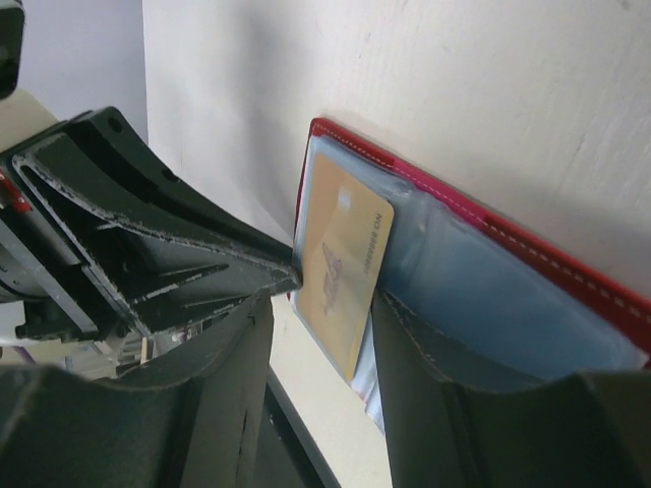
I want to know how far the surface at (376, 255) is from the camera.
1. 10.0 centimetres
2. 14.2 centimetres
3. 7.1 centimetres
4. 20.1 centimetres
2
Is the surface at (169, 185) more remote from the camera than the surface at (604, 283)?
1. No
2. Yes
2
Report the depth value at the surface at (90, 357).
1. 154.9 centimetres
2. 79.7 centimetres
2
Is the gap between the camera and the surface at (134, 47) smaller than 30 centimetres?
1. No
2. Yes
1
